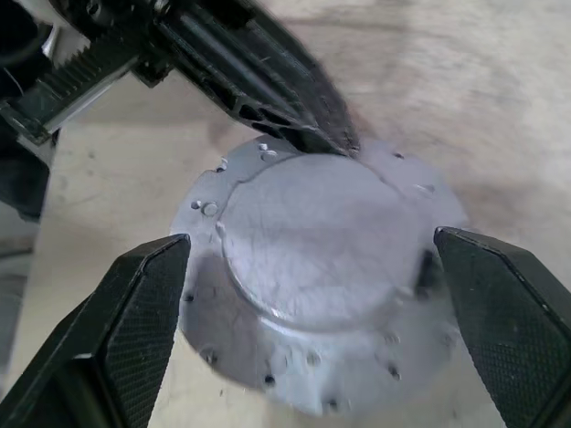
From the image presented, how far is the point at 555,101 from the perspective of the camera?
168 millimetres

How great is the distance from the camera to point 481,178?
6.06 inches

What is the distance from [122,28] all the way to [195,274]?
3.20 inches

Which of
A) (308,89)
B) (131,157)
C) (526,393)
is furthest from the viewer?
(131,157)

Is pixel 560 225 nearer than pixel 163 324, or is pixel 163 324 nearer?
pixel 163 324

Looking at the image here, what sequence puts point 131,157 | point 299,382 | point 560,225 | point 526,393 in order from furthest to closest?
point 131,157
point 560,225
point 299,382
point 526,393

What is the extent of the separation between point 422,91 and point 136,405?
0.575 feet

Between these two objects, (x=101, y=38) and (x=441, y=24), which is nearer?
(x=101, y=38)

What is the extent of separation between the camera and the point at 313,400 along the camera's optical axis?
87mm

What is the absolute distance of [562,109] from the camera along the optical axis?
0.545 feet

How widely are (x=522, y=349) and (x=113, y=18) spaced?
13.9 centimetres

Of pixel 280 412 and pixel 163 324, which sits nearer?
pixel 163 324

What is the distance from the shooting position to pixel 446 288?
96mm

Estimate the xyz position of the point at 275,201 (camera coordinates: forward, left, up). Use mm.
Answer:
(107, 3, 4)

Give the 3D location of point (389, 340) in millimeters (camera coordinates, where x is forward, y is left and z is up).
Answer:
(89, -26, -31)

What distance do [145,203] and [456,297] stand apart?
0.129m

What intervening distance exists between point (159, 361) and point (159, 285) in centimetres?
1.7

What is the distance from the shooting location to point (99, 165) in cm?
17.3

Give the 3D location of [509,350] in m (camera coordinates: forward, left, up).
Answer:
(0.069, -0.043, -0.026)

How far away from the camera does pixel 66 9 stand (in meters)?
0.116

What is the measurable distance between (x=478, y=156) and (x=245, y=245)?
11.7cm

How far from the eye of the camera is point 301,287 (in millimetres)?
94

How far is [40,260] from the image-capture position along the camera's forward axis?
0.152 meters
